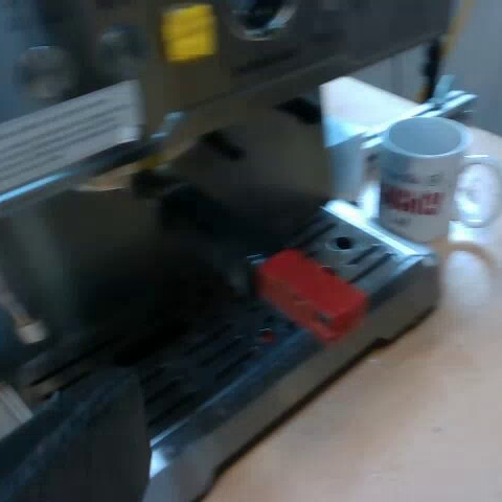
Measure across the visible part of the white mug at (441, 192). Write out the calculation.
Real size ≈ 11.4 cm
Endpoints: (440, 118), (442, 236)
Size in the image = √((442 − 440)² + (236 − 118)²) = 118 px
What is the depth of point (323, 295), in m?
0.25
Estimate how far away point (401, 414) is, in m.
0.45
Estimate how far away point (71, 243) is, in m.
0.39
